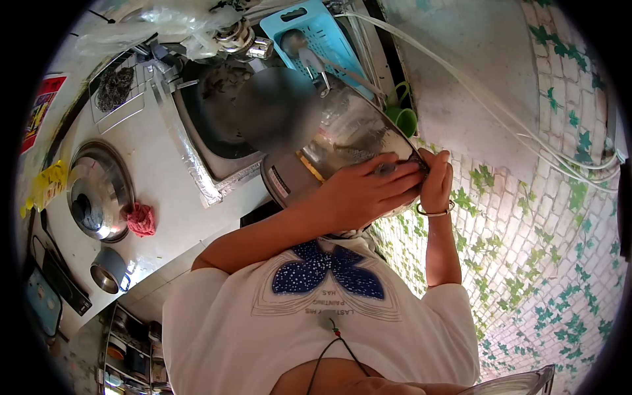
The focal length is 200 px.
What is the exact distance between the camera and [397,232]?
3.804 feet

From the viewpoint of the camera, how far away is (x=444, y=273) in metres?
0.33

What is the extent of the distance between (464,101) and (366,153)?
36.3cm

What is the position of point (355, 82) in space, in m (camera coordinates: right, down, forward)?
(0.092, -0.379, 0.516)

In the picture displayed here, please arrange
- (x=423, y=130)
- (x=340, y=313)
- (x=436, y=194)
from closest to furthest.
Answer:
(x=340, y=313) < (x=436, y=194) < (x=423, y=130)

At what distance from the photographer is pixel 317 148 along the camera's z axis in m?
0.29

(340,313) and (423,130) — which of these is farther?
(423,130)

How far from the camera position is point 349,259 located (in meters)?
0.28

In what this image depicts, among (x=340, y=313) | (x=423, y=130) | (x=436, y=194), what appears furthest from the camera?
(x=423, y=130)

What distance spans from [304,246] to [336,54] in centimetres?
54.9

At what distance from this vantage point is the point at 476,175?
0.44 meters

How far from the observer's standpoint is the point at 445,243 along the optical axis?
29.2 centimetres

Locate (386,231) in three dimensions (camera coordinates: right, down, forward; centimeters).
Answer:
(42.1, 14.9, 132.9)

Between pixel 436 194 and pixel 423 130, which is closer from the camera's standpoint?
pixel 436 194

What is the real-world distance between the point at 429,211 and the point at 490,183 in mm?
324

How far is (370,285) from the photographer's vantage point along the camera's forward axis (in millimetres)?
248

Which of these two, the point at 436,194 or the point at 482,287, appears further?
the point at 482,287

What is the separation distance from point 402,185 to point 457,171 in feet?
1.34

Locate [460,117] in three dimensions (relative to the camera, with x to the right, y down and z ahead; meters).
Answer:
(0.350, -0.239, 0.396)

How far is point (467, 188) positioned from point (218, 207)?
724 millimetres

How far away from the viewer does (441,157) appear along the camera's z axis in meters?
0.21

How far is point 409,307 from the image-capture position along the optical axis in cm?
22.6

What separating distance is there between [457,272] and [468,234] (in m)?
0.35
